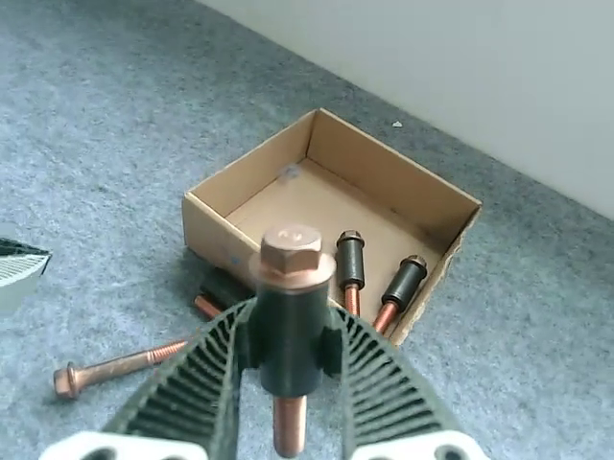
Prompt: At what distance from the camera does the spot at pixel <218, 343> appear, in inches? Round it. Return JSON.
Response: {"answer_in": 4}

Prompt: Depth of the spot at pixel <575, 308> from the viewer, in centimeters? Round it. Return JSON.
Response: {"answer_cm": 34}

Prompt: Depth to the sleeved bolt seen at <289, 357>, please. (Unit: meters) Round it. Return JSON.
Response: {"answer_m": 0.11}

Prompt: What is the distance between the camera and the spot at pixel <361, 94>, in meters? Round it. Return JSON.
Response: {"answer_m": 0.49}

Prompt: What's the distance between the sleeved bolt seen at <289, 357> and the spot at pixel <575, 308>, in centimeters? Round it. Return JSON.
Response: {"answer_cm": 31}

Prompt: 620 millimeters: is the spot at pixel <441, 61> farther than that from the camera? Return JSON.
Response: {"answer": false}

